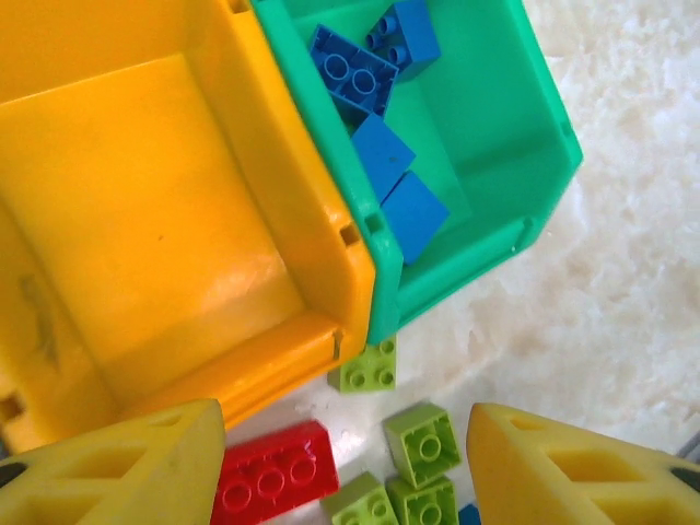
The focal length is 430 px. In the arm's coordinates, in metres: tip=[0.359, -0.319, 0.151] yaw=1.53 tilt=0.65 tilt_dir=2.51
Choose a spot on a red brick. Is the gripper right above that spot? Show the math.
Red brick: pixel (273, 470)
Going straight down, the gripper lands at: (258, 362)
Gap right in the image ≈ 0.013 m
Gap up in the image ≈ -0.055 m
Image right, in the arm's axes = (cos(yaw), sin(yaw)) = (cos(1.53), sin(1.53)) = (0.041, 0.999)
Image up, in the arm's axes = (-sin(yaw), cos(yaw)) = (-0.999, 0.041)
Move = gap right × image right + gap up × image up = 0.013 × (0.041, 0.999) + (-0.055) × (-0.999, 0.041) = (0.055, 0.011) m
Goal = tip + move = (0.359, -0.319) + (0.055, 0.011) = (0.414, -0.308) m
Length of the move = √(0.055² + 0.011²) = 0.056 m
Lined up (within 0.02 m)? 0.056 ≥ 0.02, so no
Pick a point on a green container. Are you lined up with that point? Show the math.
Green container: pixel (481, 142)
Going straight down, the gripper lands at: (258, 362)
Gap right in the image ≈ 0.121 m
Gap up in the image ≈ 0.113 m
Image right, in the arm's axes = (cos(yaw), sin(yaw)) = (cos(1.53), sin(1.53)) = (0.041, 0.999)
Image up, in the arm's axes = (-sin(yaw), cos(yaw)) = (-0.999, 0.041)
Move = gap right × image right + gap up × image up = 0.121 × (0.041, 0.999) + 0.113 × (-0.999, 0.041) = (-0.108, 0.126) m
Goal = tip + move = (0.359, -0.319) + (-0.108, 0.126) = (0.251, -0.193) m
Length of the move = √((-0.108)² + 0.126²) = 0.166 m
Lined up (within 0.02 m)? 0.166 ≥ 0.02, so no
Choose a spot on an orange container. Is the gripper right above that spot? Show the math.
Orange container: pixel (164, 219)
Going straight down, the gripper lands at: (258, 362)
Gap right in the image ≈ -0.039 m
Gap up in the image ≈ 0.063 m
Image right, in the arm's axes = (cos(yaw), sin(yaw)) = (cos(1.53), sin(1.53)) = (0.041, 0.999)
Image up, in the arm's axes = (-sin(yaw), cos(yaw)) = (-0.999, 0.041)
Move = gap right × image right + gap up × image up = -0.039 × (0.041, 0.999) + 0.063 × (-0.999, 0.041) = (-0.065, -0.036) m
Goal = tip + move = (0.359, -0.319) + (-0.065, -0.036) = (0.294, -0.355) m
Length of the move = √((-0.065)² + (-0.036)²) = 0.074 m
Lined up (within 0.02 m)? 0.074 ≥ 0.02, so no
